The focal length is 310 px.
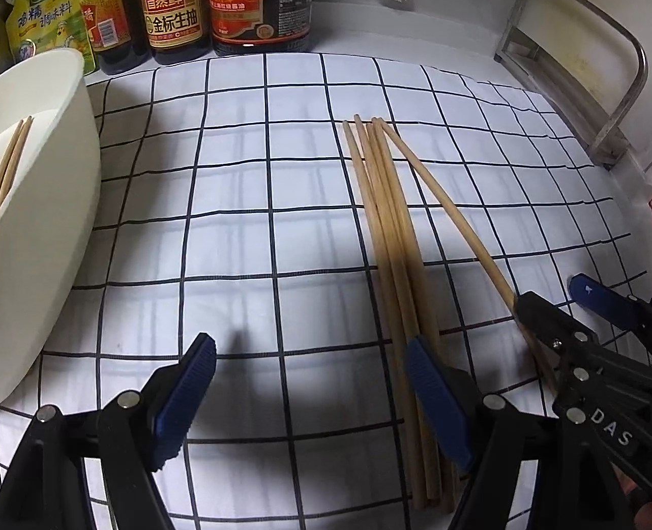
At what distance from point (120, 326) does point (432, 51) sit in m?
0.422

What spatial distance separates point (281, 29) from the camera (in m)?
0.217

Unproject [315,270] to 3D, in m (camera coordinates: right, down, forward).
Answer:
(-0.005, 0.003, 0.158)

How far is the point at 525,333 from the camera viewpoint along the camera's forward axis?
154mm

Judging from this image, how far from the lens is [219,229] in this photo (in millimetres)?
161

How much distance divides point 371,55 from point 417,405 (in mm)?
326

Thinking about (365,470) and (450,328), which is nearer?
(365,470)

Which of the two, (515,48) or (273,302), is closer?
(273,302)

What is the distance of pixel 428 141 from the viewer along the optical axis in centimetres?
21.3

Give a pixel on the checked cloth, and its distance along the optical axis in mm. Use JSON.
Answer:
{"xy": [232, 201], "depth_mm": 170}

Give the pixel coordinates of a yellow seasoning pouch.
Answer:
(41,18)

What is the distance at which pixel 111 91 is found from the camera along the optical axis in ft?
0.618

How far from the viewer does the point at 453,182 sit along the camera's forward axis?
7.78 inches

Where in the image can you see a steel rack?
(583, 63)

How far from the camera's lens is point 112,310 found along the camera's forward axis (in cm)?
13.4

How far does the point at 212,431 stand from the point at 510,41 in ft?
1.794

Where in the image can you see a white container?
(33, 241)

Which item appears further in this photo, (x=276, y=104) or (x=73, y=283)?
(x=276, y=104)

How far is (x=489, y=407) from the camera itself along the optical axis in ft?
0.230

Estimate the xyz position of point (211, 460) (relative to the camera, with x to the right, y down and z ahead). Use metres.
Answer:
(-0.049, 0.086, 0.111)

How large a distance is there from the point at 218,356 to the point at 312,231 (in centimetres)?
8.1
